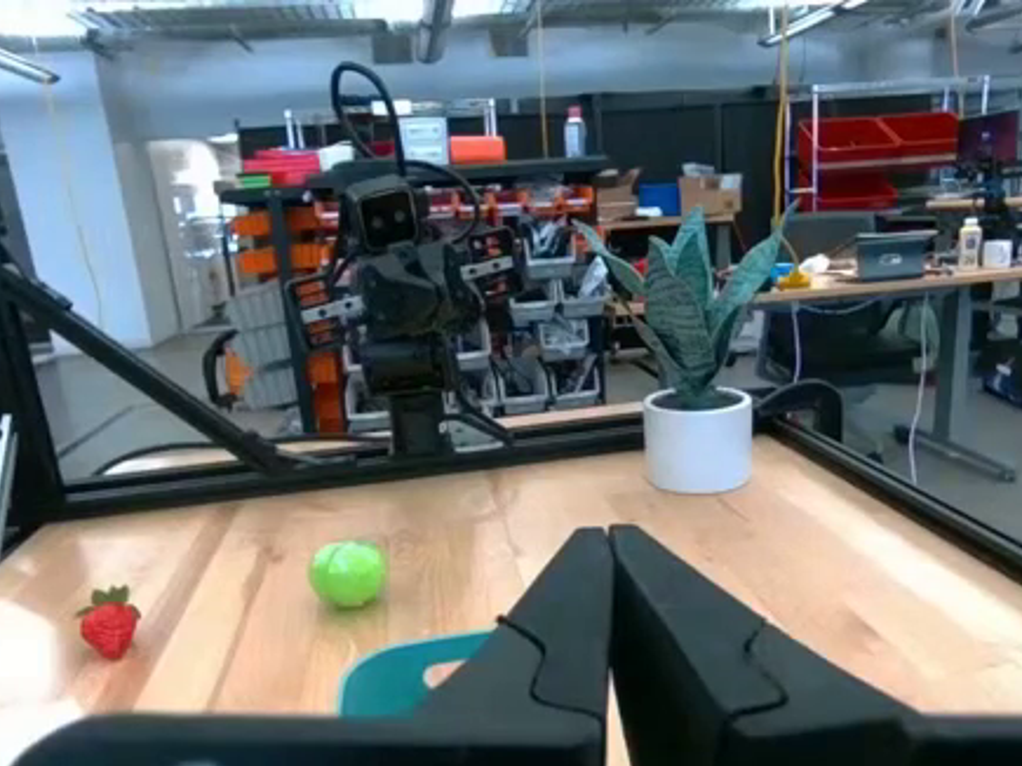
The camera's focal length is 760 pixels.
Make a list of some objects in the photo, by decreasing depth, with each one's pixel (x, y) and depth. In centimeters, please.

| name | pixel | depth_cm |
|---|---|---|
| red storage bin | [858, 189] | 459.8 |
| red storage bin | [919, 135] | 454.9 |
| red storage bin | [842, 139] | 452.7 |
| black office chair | [844, 344] | 307.1 |
| potted snake plant | [696, 431] | 64.7 |
| red strawberry | [111, 621] | 47.7 |

